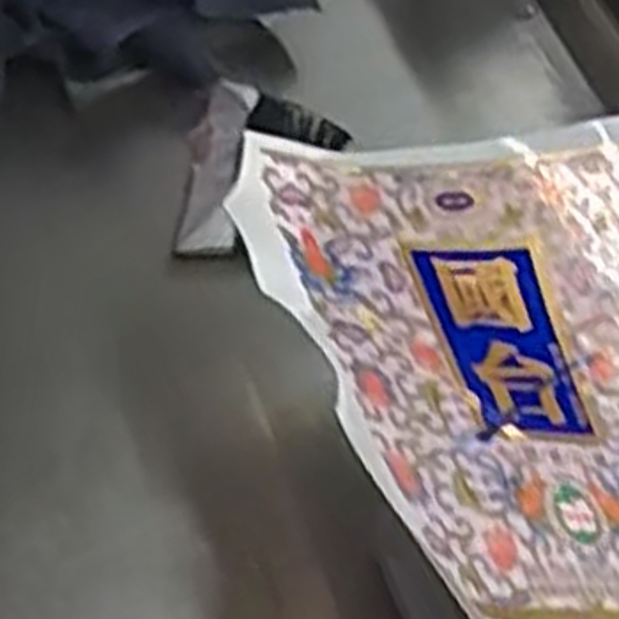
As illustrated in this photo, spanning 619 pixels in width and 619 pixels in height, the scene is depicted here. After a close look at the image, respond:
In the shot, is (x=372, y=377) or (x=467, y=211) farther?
(x=467, y=211)

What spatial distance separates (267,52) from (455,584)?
0.286 meters

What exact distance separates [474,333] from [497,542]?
6.9 cm

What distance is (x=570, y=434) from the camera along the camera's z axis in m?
0.346

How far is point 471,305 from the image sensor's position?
36.0cm

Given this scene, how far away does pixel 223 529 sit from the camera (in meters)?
0.385

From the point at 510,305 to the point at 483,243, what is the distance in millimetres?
21

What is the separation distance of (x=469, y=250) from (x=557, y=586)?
10.7cm

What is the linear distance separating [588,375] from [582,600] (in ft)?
0.251

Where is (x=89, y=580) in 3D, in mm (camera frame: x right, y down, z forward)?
(-65, 80, 371)

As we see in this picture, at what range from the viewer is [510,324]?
365 mm

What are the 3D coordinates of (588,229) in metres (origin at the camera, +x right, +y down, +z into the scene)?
(0.085, -0.025, 0.383)

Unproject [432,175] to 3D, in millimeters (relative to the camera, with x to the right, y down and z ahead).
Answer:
(37, -41, 380)

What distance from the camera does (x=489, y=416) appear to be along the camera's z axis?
0.335 metres

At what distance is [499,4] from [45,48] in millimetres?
207

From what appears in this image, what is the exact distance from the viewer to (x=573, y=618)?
11.99 inches

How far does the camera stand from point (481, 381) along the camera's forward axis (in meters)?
0.342

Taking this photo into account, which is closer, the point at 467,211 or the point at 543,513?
the point at 543,513

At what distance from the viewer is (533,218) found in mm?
383

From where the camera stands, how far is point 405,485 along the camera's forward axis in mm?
295

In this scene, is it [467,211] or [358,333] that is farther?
[467,211]
